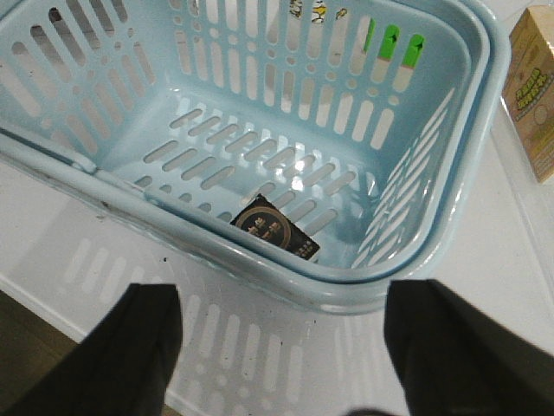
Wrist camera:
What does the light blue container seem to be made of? It seems to be made of plastic.
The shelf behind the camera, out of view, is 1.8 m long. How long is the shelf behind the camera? 1.8 m long
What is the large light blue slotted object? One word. Basket
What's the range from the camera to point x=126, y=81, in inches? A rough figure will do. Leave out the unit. 16
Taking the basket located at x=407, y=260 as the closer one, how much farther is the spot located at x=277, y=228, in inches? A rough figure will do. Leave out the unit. 7
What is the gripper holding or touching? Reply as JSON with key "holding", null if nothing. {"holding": null}
